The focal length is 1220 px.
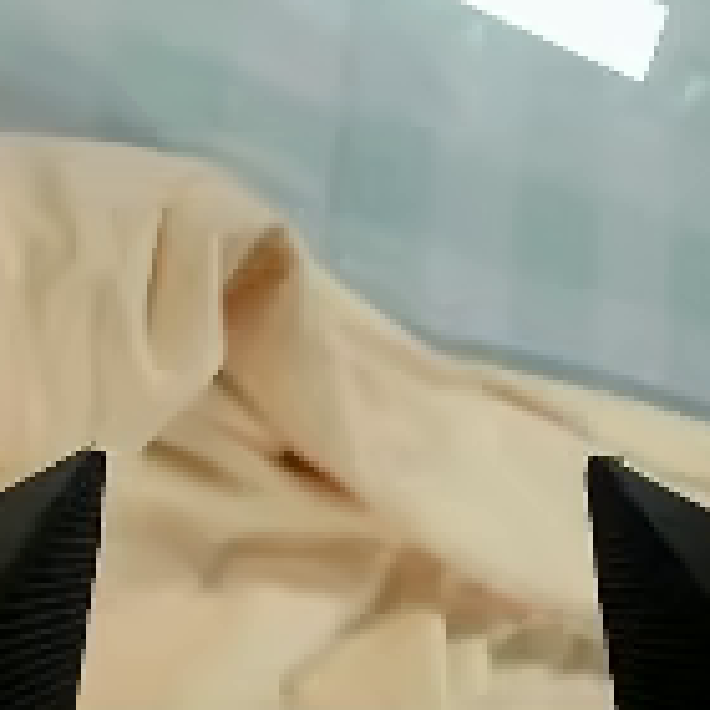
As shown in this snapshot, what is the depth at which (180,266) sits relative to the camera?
34.7cm

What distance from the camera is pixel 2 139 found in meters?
0.32

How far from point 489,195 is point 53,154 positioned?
157 millimetres

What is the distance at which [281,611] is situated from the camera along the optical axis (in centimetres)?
36.1

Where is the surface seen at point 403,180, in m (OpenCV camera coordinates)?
(0.016, -0.058, 0.399)

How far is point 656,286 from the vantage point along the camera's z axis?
0.46 metres

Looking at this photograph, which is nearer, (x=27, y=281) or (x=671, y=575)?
(x=671, y=575)

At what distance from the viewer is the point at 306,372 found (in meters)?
0.37

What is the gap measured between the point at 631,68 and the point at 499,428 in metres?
0.16

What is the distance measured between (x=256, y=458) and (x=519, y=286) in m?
0.12

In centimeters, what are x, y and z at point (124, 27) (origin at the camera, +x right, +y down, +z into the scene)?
(-6.6, -9.4, 34.5)

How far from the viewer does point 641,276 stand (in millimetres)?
460

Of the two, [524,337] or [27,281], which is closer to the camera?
[27,281]

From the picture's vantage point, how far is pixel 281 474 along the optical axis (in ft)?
1.19

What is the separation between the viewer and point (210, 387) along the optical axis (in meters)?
0.35

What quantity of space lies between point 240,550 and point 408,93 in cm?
16.0

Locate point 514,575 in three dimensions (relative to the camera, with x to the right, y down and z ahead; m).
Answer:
(0.054, 0.074, 0.414)

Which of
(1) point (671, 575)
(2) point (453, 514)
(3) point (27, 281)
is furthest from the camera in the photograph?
(2) point (453, 514)

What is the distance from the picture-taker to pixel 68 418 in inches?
12.87

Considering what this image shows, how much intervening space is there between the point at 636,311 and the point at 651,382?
0.090 ft

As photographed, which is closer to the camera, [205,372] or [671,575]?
[671,575]

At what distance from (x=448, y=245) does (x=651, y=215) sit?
0.10 m

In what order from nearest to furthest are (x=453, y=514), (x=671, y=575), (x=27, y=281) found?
1. (x=671, y=575)
2. (x=27, y=281)
3. (x=453, y=514)
